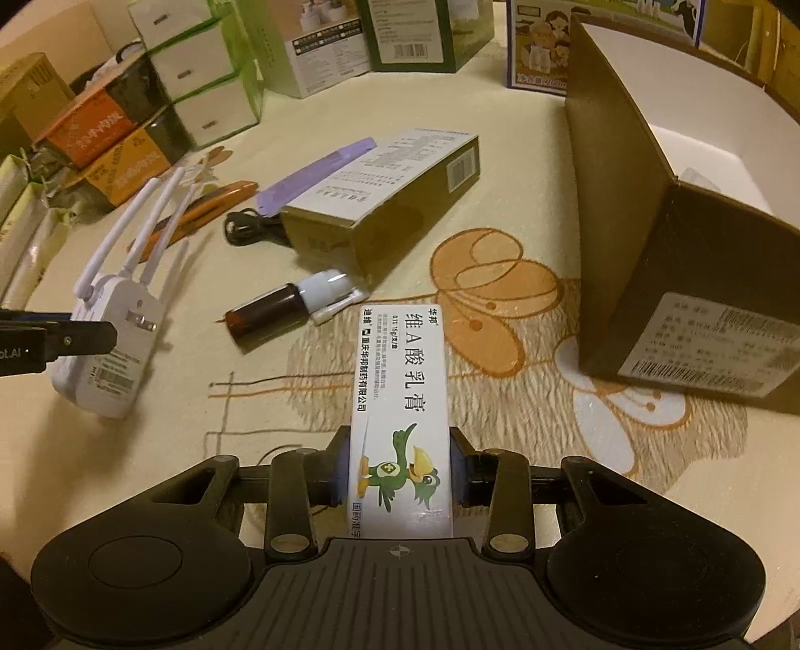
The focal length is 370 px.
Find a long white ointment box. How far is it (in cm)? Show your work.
Pixel: (402, 380)
Edge pixels: (351, 422), (448, 421)
Apparent span = sqrt((448 - 351)**2 + (422 - 421)**2) = 97 px
Physical span ~ 3.4 cm
Depth = focal length * physical span / apparent span = 370 * 3.4 / 97 = 13.0 cm
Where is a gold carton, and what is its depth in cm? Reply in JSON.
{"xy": [390, 199], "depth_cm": 19.3}
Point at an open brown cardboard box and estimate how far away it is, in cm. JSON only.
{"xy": [675, 199], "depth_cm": 7.8}
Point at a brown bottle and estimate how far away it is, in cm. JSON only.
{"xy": [279, 310], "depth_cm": 20.6}
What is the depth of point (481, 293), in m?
0.212
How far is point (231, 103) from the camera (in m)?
0.366
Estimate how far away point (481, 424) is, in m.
0.173
